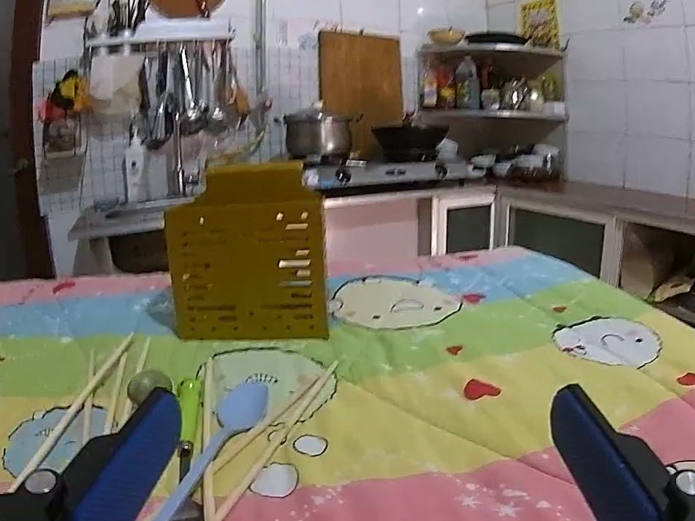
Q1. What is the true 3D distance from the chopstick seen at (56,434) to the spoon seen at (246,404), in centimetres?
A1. 14 centimetres

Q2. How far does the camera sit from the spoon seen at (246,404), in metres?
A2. 0.30 metres

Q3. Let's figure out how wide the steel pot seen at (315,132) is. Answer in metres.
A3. 0.16 metres

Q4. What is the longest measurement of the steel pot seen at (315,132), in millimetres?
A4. 230 millimetres

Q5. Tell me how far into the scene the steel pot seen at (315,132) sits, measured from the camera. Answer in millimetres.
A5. 1504 millimetres

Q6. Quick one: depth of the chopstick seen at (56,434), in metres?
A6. 0.24 metres

